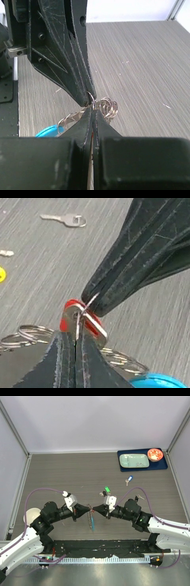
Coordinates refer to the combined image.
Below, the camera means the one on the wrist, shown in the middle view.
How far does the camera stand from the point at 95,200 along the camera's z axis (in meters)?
0.497

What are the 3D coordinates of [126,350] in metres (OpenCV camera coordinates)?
(0.032, 0.059, 0.368)

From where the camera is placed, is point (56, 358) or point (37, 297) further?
point (37, 297)

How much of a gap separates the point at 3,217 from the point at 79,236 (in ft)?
0.325

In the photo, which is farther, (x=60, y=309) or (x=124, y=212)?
(x=124, y=212)

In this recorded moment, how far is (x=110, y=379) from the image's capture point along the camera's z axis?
0.094 meters

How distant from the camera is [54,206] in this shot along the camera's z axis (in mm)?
474

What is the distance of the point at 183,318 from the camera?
40.5 centimetres

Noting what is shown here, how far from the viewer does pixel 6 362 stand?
0.534ft

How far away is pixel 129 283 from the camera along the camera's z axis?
144 mm

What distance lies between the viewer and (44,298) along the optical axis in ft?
1.268

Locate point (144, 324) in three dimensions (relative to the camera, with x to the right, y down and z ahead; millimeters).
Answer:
(54, 34, 391)

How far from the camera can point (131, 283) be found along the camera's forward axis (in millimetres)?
144

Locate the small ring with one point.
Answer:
(79, 325)

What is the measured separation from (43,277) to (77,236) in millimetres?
80

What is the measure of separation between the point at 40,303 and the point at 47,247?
0.269ft

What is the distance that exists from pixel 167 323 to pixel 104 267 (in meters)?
0.266
